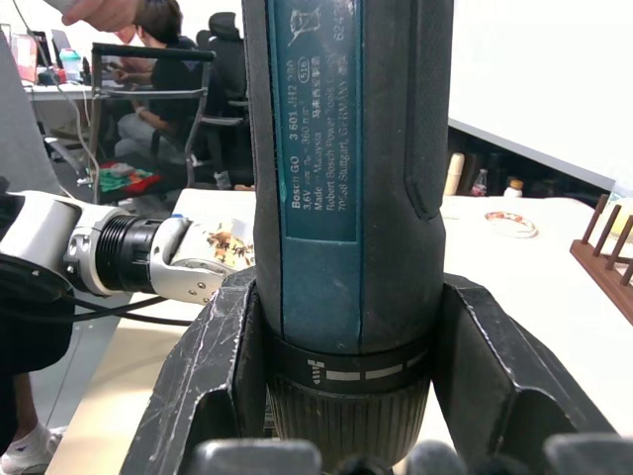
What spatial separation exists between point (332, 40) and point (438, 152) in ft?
0.08

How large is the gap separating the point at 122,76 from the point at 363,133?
4.471 feet

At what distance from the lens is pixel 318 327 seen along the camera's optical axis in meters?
0.07

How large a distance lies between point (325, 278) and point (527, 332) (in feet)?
0.12

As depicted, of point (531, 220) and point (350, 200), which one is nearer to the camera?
point (350, 200)

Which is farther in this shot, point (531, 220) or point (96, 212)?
point (531, 220)

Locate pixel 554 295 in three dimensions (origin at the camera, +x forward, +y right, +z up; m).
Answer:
(0.470, 0.288, -0.072)

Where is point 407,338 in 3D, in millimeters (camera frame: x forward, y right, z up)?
(73, 17, -19)

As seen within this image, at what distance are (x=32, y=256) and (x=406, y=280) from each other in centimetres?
27.5

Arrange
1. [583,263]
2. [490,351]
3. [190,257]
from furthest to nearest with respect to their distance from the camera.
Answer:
1. [583,263]
2. [190,257]
3. [490,351]

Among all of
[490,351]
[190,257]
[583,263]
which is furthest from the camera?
[583,263]

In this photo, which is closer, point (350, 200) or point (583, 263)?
point (350, 200)

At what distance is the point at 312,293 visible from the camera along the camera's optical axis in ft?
0.23

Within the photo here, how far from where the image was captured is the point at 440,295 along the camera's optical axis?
7.7 centimetres

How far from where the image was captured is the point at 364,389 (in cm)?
7.4

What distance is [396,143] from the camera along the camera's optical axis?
0.06 metres

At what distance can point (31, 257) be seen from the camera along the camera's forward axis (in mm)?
253

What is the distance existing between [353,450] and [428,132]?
0.211ft

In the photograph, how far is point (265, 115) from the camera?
2.51 inches

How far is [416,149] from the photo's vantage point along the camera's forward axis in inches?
2.48

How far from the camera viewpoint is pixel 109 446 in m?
0.26

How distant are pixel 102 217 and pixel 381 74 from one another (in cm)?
27.3

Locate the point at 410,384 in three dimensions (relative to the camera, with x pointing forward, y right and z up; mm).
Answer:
(77, 19, -30)
